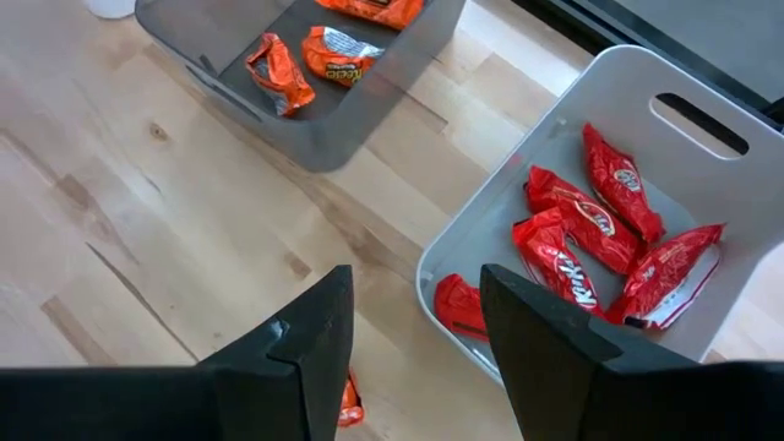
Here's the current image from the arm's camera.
1. If every pixel's x is replaced by image width minus x, does the red candy wrapper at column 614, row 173 then sit to the right or left of the red candy packet at column 458, row 308?
left
2. Which side of the red candy wrapper is the red candy packet at column 458, row 308 not on, left or right?
right
3. Which of the red candy wrapper or the red candy packet at column 458, row 308 would a wiper moving downward from the image's top border reach sooner?
the red candy wrapper
4. Drag the red KitKat packet at column 603, row 237 horizontally toward the nearest side edge of the frame. Which of its sides is at the front, right or left?
right
